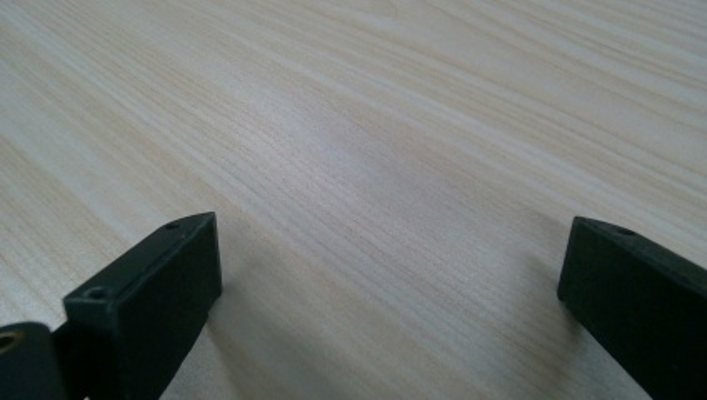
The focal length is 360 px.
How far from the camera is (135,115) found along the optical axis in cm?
12.7

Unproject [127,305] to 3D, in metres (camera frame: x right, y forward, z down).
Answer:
(-0.033, 0.053, 0.016)

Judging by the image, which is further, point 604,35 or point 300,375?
point 604,35

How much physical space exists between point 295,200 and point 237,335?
4.1 centimetres

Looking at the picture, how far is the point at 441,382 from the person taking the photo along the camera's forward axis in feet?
0.29

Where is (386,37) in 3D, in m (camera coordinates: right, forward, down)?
(0.013, 0.145, -0.065)

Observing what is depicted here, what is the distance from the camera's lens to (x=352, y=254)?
4.08 inches

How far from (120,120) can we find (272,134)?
54 mm

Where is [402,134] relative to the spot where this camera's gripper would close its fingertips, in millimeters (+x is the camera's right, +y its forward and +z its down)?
(8, 11, -29)

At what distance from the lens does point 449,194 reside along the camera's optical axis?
11.2 centimetres

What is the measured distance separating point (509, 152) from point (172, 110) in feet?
0.38

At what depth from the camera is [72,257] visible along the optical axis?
103mm

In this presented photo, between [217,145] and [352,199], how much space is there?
4.9 cm

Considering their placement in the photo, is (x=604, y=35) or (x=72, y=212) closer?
(x=72, y=212)

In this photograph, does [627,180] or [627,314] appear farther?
[627,180]

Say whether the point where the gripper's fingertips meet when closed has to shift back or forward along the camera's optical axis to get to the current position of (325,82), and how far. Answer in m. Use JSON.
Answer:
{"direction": "forward", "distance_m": 0.021}

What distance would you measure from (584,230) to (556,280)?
0.03 meters

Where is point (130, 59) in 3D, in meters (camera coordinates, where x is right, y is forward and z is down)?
(-0.086, 0.140, -0.055)

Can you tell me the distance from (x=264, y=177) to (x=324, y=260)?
34 millimetres

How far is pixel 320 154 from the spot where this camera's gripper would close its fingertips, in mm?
30

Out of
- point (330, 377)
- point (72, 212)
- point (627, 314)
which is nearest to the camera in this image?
point (627, 314)

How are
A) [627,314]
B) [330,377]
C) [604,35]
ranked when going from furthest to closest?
1. [604,35]
2. [330,377]
3. [627,314]

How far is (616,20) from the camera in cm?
15.0

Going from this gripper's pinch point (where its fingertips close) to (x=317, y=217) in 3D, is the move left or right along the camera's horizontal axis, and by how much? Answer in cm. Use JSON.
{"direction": "left", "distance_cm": 1.9}

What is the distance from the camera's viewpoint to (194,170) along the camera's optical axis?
0.12 m

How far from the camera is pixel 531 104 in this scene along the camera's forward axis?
129mm

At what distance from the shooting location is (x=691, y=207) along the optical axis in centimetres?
11.0
